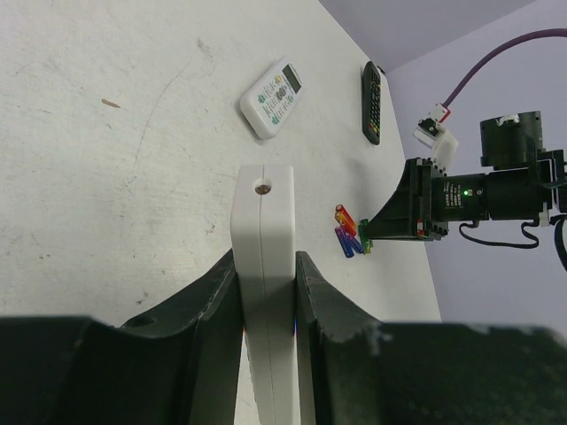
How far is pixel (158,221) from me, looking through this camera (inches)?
Estimated at 9.4 in.
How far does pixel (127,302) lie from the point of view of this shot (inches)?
Looks like 8.2 in.
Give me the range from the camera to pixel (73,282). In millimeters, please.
187 mm.
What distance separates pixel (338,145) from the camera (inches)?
Pixel (338,145) sits about 20.5 in away.
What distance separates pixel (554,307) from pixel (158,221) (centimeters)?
74.5 cm
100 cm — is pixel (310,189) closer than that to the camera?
yes
